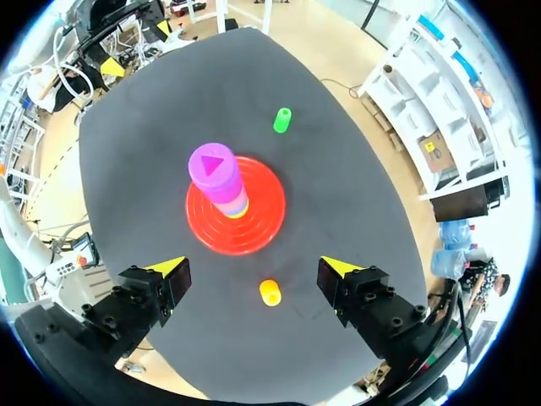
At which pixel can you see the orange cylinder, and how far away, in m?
(269, 292), 0.242 m

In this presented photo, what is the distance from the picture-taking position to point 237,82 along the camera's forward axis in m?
0.36

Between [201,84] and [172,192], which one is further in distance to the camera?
[201,84]

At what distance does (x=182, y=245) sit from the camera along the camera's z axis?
11.50 inches

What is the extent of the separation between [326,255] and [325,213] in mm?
78

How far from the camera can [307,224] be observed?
31.3cm

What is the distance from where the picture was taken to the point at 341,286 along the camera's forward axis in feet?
0.25

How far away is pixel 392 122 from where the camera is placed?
1.06 meters

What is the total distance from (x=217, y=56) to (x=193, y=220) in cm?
44.0

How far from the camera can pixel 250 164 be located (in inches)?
11.93

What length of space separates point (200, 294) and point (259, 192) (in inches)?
8.47

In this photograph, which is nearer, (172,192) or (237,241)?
(237,241)

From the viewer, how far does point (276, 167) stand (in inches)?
12.88

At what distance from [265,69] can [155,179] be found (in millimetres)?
369

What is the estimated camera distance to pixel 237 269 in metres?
0.29

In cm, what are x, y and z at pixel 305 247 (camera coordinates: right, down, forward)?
(8.1, 8.9, 30.6)

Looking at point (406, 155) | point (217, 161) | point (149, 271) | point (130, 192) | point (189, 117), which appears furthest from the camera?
point (406, 155)

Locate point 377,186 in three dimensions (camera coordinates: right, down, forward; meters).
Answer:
(0.259, -0.025, 0.334)
